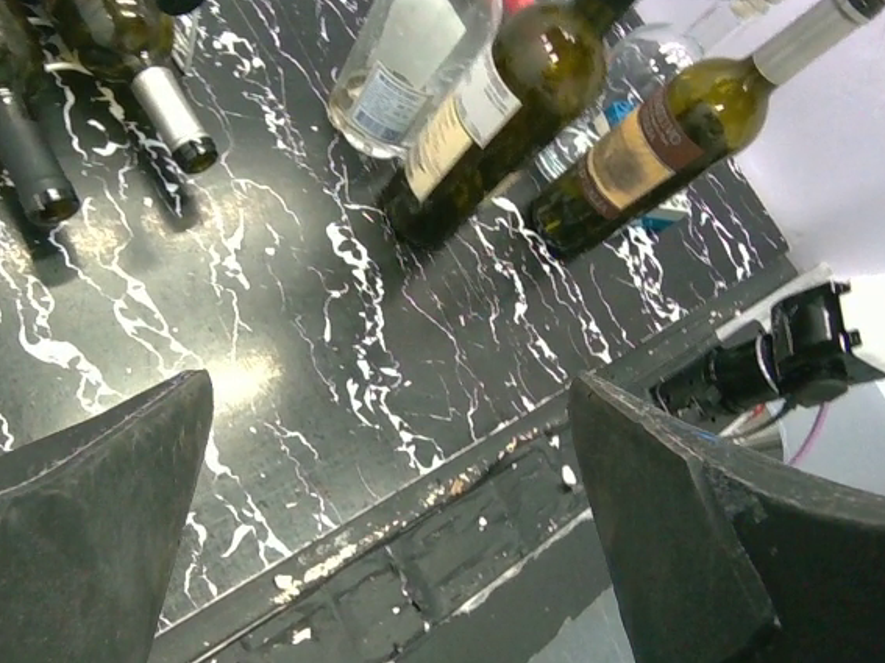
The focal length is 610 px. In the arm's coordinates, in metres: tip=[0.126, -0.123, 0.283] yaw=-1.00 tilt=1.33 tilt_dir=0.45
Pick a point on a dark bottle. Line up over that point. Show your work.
Dark bottle: pixel (99, 3)
Where the gripper would land: (202, 509)
Gap right in the picture: about -0.117 m
Gap up in the picture: about 0.295 m
Picture right, in the arm's axes = (cos(yaw), sin(yaw)) = (cos(-1.00), sin(-1.00)) = (0.540, -0.841)
Picture up, in the arm's axes = (-sin(yaw), cos(yaw)) = (0.841, 0.540)
Move = gap right * picture right + gap up * picture up = -0.117 * (0.540, -0.841) + 0.295 * (0.841, 0.540) = (0.185, 0.258) m
Goal = tip + move = (0.126, -0.123) + (0.185, 0.258) = (0.311, 0.135) m
Distance to move = sqrt(0.185^2 + 0.258^2) = 0.317 m
Lined up to begin with (within 0.02 m)? 0.317 >= 0.02, so no
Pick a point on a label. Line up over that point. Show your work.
Label: pixel (646, 150)
Where the gripper would land: (202, 509)
Gap right in the picture: about 0.264 m
Gap up in the picture: about 0.254 m
Picture right, in the arm's axes = (cos(yaw), sin(yaw)) = (cos(-1.00), sin(-1.00)) = (0.540, -0.841)
Picture up, in the arm's axes = (-sin(yaw), cos(yaw)) = (0.841, 0.540)
Move = gap right * picture right + gap up * picture up = 0.264 * (0.540, -0.841) + 0.254 * (0.841, 0.540) = (0.356, -0.085) m
Goal = tip + move = (0.126, -0.123) + (0.356, -0.085) = (0.482, -0.208) m
Distance to move = sqrt(0.356^2 + (-0.085)^2) = 0.366 m
Lined up to begin with (within 0.02 m)? 0.366 >= 0.02, so no
